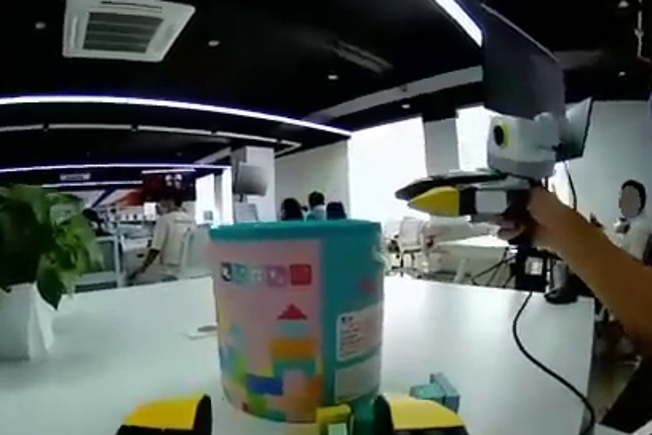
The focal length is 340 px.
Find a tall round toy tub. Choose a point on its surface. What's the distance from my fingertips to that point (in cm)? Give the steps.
Where the fingertips would meet: pixel (276, 382), depth ~ 12.4 cm
Tall round toy tub: pixel (296, 285), depth ~ 30.2 cm
Ahead = object depth - fingertip depth = 30.2 - 12.4 = 17.8 cm
Right of the fingertips ~ 1.4 cm
Down from the fingertips ~ -2.1 cm
Total distance = sqrt(ahead**2 + right**2 + down**2) = sqrt(17.8**2 + 1.4**2 + (-2.1)**2) = 18.0 cm
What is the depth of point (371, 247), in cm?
32.1
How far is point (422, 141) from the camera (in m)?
4.947
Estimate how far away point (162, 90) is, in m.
3.973
